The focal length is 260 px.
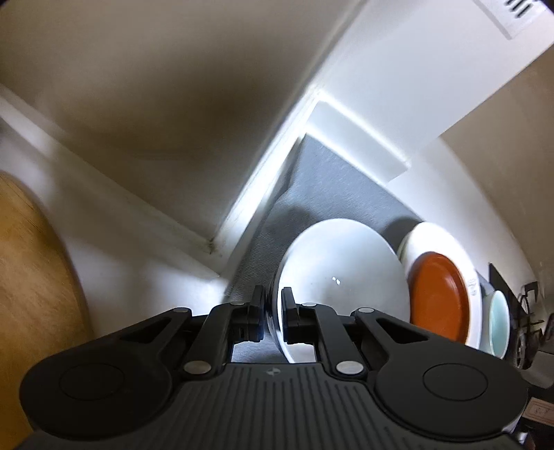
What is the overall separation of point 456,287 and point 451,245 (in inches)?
2.46

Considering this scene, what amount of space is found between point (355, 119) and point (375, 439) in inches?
12.17

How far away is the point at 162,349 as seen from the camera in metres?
0.066

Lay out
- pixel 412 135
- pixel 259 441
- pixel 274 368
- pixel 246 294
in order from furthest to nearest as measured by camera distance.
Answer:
pixel 412 135, pixel 246 294, pixel 274 368, pixel 259 441

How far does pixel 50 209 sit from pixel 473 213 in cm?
68.4

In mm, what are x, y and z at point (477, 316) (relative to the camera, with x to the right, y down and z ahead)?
(299, 121, 283)

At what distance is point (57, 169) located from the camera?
0.167 metres

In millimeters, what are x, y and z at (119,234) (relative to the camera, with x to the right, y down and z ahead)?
(-122, 0, 181)

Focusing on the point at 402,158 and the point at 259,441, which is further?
the point at 402,158

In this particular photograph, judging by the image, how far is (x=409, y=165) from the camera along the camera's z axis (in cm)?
29.8

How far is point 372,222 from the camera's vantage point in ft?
0.924

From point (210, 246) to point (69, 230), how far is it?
12.3 cm

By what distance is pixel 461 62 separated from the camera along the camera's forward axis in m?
0.165

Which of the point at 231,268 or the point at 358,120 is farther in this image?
the point at 358,120

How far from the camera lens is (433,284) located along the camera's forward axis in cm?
28.4

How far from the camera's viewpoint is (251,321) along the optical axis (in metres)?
0.104

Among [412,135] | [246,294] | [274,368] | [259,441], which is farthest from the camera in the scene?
[412,135]

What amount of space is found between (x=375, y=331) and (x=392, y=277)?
11.8 centimetres

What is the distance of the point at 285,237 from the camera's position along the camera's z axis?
0.232 m

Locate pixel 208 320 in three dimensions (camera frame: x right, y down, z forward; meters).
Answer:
(-0.024, 0.031, 0.088)

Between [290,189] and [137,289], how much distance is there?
163mm

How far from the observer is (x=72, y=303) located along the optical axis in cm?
14.5

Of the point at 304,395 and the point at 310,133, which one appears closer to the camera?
the point at 304,395
